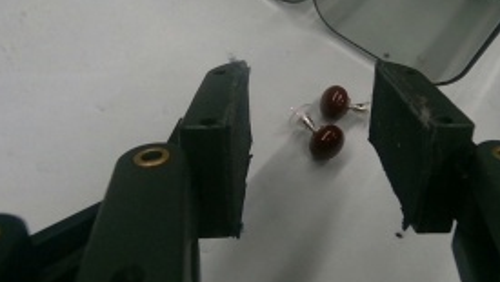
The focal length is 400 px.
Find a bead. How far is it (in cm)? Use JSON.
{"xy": [326, 142], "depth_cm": 11.9}
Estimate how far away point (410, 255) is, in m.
0.111
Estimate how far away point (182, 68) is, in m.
0.135
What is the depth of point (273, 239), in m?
0.108
